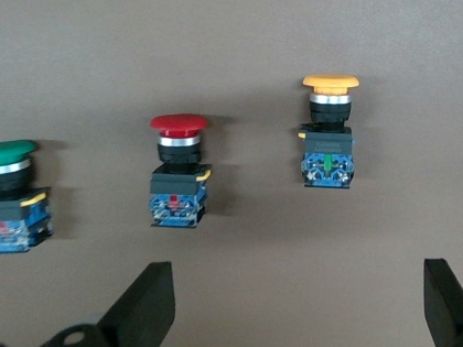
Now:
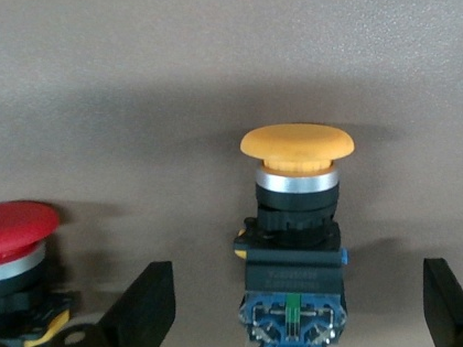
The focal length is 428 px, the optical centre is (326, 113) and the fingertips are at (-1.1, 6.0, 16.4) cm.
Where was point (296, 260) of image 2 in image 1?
[330, 138]
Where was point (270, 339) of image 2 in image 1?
[316, 179]
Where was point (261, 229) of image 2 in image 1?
[313, 121]
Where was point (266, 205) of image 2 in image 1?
[315, 110]
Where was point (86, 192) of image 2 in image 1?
[217, 110]
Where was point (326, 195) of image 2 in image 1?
[345, 106]
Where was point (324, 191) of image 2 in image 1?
[344, 104]
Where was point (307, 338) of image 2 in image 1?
[334, 178]
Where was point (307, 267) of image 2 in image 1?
[335, 141]
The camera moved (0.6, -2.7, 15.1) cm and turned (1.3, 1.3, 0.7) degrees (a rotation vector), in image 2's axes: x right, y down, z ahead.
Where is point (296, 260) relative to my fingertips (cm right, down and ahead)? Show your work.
Match in image 1: (330, 138)
Lens distortion: small
With the camera's turn undone = (330, 138) rotated by (-1.3, -1.3, -0.7) degrees = (321, 148)
Parallax in y = 148 - 260 = -112 px
Pixels from centre = 148 - 113 = 35 px
Depth = (focal length * move down - pixels from centre * move ahead) / parallax = (428 * (-2.7) - 35 * 15.1) / (-112) = (-1155.6 - 528.5) / (-112) = -1684.1 / (-112) = 15.0 cm
Right of the camera = (x - centre x) * depth / focal length = (296 - 326) * 15.0 / 428 = -1.1 cm
Down from the camera = (y - centre y) * depth / focal length = (260 - 113) * 15.0 / 428 = 5.2 cm
From the fingertips = (right, down, depth) - fingertips = (-1.1, 5.2, 15.0) - (-1.1, 6.0, 16.4) = (0.0, -0.8, -1.4) cm
Between the fingers? yes
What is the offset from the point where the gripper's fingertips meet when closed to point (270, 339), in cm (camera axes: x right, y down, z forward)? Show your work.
Match in image 1: (316, 179)
Lens distortion: small
With the camera's turn undone = (316, 179) rotated by (-1.3, -1.3, -0.7) degrees = (307, 189)
Parallax in y = 189 - 339 = -150 px
Pixels from centre = 189 - 113 = 76 px
Depth = (focal length * move down - pixels from centre * move ahead) / parallax = (428 * (-2.7) - 76 * 15.1) / (-150) = (-1155.6 - 1147.6) / (-150) = -2303.2 / (-150) = 15.4 cm
Right of the camera = (x - centre x) * depth / focal length = (270 - 326) * 15.4 / 428 = -2.0 cm
Down from the camera = (y - centre y) * depth / focal length = (339 - 113) * 15.4 / 428 = 8.1 cm
From the fingertips = (right, down, depth) - fingertips = (-2.0, 8.1, 15.4) - (-1.1, 6.0, 16.4) = (-0.9, 2.1, -1.0) cm
Between the fingers? no
